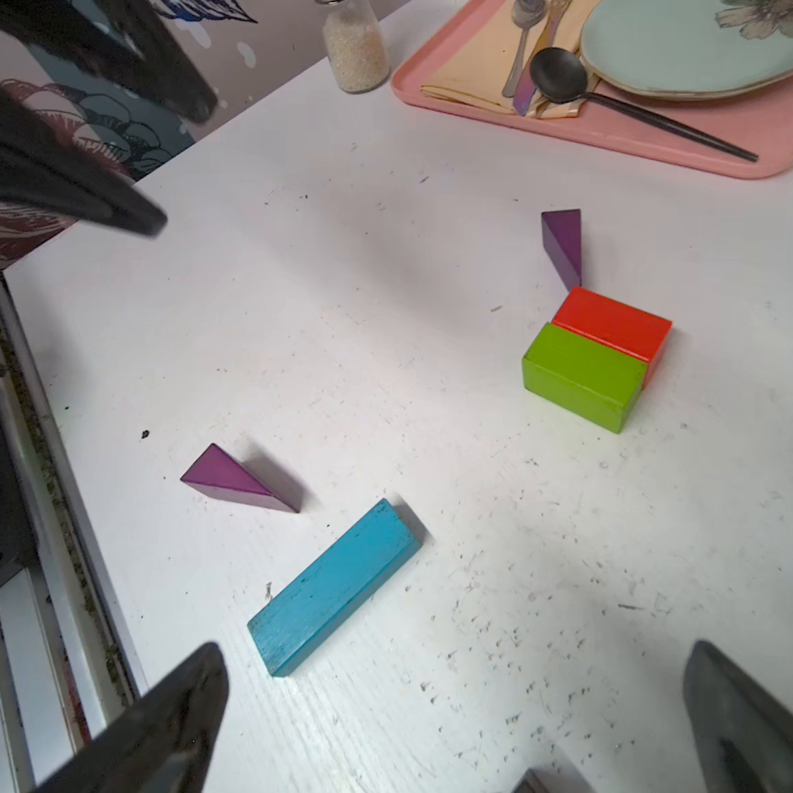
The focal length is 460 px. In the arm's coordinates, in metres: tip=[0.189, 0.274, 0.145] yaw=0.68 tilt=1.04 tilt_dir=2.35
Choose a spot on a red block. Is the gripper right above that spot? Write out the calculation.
Red block: at (616, 325)
Where the gripper would land: (508, 693)
Offset right in the image ≈ 0.072 m
Offset up in the image ≈ 0.164 m
Image right, in the arm's axes = (cos(yaw), sin(yaw)) = (cos(0.68), sin(0.68)) = (0.778, 0.629)
Image up, in the arm's axes = (-sin(yaw), cos(yaw)) = (-0.629, 0.778)
Move = offset right · image right + offset up · image up = 0.072 · (0.778, 0.629) + 0.164 · (-0.629, 0.778) = (-0.047, 0.173) m
Target = tip + move = (0.189, 0.274) + (-0.047, 0.173) = (0.142, 0.447) m
Length of the move = √((-0.047)² + 0.173²) = 0.179 m
Lined up (within 0.02 m)? 0.179 ≥ 0.02, so no
